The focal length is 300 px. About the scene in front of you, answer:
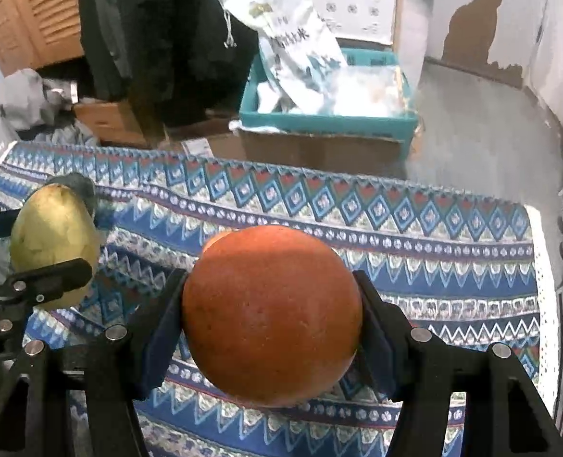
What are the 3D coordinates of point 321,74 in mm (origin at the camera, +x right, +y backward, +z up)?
(85, -536, 308)

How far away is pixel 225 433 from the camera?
237 mm

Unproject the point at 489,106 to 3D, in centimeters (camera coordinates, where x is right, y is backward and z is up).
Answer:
(99.9, -106.7, 54.5)

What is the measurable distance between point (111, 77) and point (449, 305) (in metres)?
0.862

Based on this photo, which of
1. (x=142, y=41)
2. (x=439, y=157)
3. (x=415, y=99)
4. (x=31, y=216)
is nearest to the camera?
(x=31, y=216)

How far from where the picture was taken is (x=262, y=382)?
77 millimetres

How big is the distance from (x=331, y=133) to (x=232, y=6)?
30.9 cm

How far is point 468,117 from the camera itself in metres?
1.025

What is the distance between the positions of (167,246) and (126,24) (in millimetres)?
496

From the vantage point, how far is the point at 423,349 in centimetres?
6.6

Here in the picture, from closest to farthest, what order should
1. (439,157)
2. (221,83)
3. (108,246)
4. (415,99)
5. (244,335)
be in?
1. (244,335)
2. (108,246)
3. (221,83)
4. (439,157)
5. (415,99)

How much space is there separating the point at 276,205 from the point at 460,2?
1.499 m

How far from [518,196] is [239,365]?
44.09 inches

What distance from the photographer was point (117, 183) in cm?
42.6

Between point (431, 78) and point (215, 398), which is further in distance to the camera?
point (431, 78)

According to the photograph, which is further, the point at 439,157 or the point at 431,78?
the point at 431,78

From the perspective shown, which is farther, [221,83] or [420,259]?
[221,83]

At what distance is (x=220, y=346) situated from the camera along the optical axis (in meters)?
0.079

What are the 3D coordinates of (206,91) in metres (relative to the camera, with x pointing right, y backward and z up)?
(-0.212, -0.754, 0.384)

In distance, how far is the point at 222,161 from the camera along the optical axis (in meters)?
0.409

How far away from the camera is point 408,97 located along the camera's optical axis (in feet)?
1.500

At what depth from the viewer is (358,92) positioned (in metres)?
0.519

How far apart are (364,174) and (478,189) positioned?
20.28 inches
